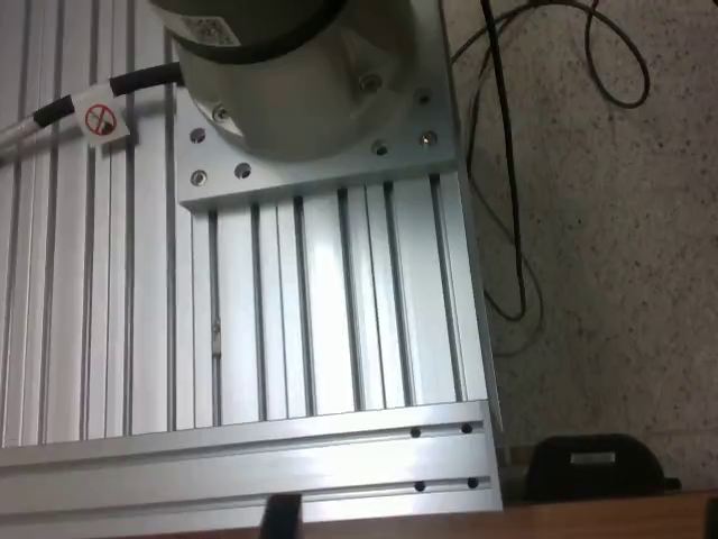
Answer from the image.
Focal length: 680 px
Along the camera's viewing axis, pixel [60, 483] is 436 mm out.
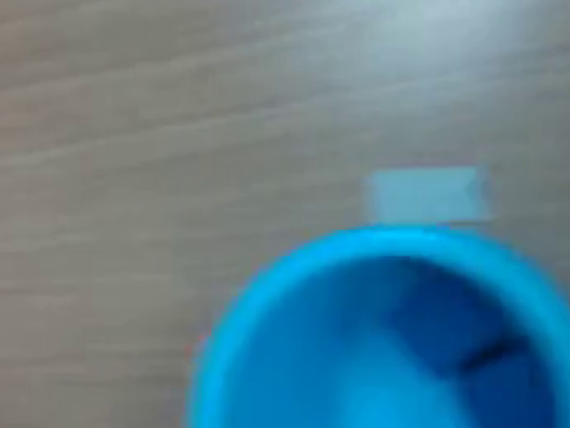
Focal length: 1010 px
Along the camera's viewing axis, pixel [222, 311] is 326 mm out.
